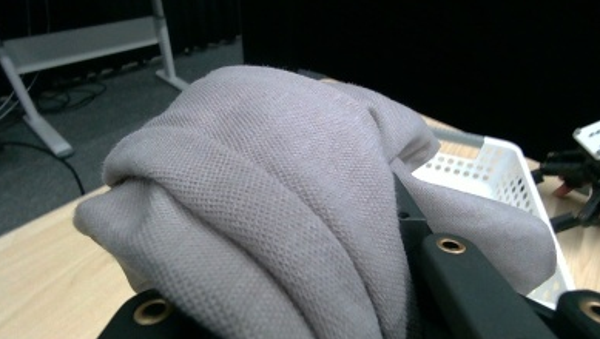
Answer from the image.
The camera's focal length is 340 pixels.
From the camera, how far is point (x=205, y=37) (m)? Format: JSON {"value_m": 2.57}
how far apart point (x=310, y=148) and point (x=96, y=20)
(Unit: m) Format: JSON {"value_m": 2.31}
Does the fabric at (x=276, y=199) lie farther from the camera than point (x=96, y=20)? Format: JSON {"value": false}
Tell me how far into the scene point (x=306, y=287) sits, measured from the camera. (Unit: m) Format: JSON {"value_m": 0.06}
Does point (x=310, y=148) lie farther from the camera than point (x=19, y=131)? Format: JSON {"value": false}
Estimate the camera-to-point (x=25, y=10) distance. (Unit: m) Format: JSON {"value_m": 1.66}
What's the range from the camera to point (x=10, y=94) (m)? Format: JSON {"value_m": 1.80}
